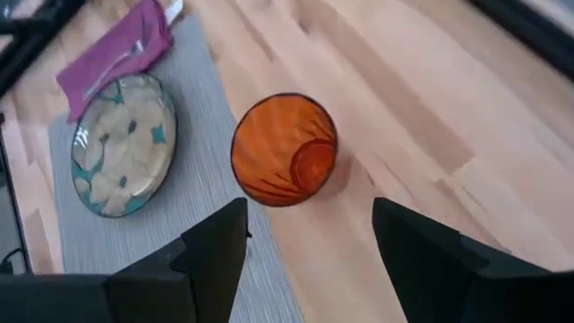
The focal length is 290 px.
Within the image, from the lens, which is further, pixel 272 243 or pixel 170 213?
pixel 170 213

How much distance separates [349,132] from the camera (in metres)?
0.324

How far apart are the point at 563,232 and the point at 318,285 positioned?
0.217 metres

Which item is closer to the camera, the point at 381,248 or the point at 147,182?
the point at 381,248

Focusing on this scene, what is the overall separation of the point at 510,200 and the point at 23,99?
81.3 centimetres

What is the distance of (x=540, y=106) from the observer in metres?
0.262

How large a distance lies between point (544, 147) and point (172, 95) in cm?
44.0

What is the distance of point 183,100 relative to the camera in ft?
1.391

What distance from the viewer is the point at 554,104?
0.258 meters

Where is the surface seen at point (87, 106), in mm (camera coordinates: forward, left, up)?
(468, 318, 88)

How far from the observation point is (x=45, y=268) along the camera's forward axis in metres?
0.470

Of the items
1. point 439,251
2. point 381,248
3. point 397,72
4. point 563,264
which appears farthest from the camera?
point 397,72

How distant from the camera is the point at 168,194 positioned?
401mm

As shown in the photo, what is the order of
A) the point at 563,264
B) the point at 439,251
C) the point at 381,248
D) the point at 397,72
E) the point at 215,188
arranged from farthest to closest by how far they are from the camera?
the point at 215,188, the point at 397,72, the point at 563,264, the point at 381,248, the point at 439,251

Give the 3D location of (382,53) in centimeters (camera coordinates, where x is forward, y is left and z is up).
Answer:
(32.6, -10.5, 11.9)

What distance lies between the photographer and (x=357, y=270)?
11.59 inches

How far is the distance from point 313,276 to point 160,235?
215 millimetres

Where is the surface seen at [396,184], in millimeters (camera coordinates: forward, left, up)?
(296, -109, -23)

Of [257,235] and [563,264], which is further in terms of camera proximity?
[257,235]

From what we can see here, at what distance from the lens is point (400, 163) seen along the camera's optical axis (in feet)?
0.978

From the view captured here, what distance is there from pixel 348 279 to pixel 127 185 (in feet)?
1.077

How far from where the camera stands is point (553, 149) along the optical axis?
9.95 inches

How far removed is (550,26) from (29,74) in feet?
2.723
